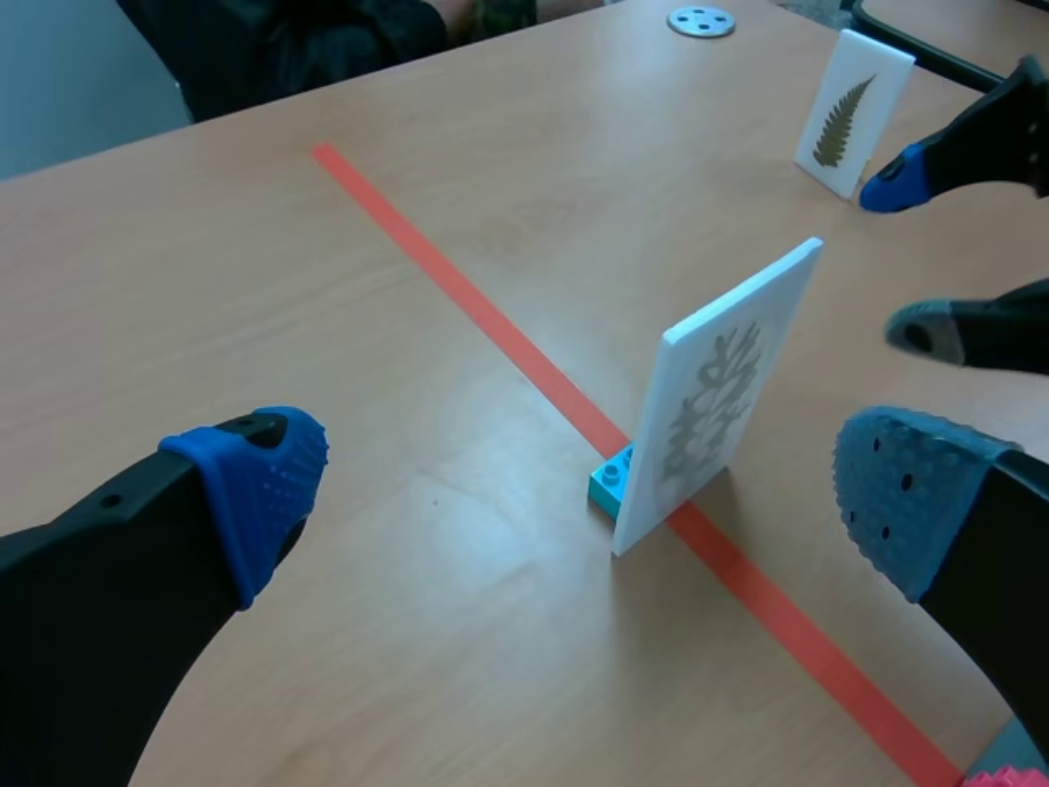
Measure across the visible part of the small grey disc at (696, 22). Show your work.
Real span ≈ 7.4 cm
Edges: (667, 22), (735, 22)
Span in the image = 735 - 667 = 68 px
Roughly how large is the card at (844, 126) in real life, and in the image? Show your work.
Real span ≈ 10.3 cm
Edges: (821, 181), (880, 43)
Span in the image = √((880 - 821)² + (181 - 43)²) = 150 px
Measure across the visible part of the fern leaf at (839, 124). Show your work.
Real span ≈ 6.0 cm
Edges: (824, 164), (854, 87)
Span in the image = √((854 - 824)² + (164 - 87)²) = 83 px
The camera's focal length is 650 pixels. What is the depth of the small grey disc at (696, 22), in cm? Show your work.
Depth = focal length × real span / span in the image = 650 × 7.4 / 68 = 70.7 cm
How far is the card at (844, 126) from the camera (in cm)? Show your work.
Depth = focal length × real span / span in the image = 650 × 10.3 / 150 = 44.6 cm
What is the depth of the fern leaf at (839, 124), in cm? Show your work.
Depth = focal length × real span / span in the image = 650 × 6.0 / 83 = 47.0 cm
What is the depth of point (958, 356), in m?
0.24
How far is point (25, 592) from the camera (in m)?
0.06
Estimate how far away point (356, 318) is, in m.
0.41
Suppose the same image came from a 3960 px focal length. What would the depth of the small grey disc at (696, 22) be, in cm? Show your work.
Depth = focal length × real span / span in the image = 3960 × 7.4 / 68 = 430.9 cm
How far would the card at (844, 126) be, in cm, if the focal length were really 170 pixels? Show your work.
Depth = focal length × real span / span in the image = 170 × 10.3 / 150 = 11.7 cm
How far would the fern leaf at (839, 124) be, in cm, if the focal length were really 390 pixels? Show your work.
Depth = focal length × real span / span in the image = 390 × 6.0 / 83 = 28.2 cm
